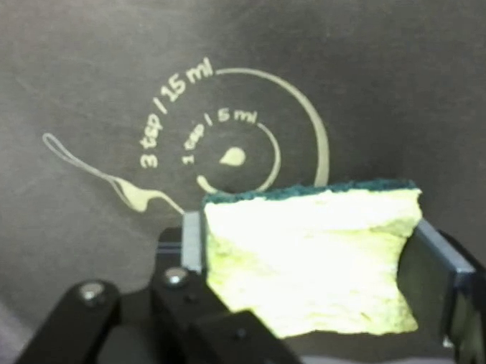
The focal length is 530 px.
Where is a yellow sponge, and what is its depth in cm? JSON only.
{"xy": [315, 284], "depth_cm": 15.5}
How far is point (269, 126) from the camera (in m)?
0.17
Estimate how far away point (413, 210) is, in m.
0.15
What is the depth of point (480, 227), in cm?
16.9
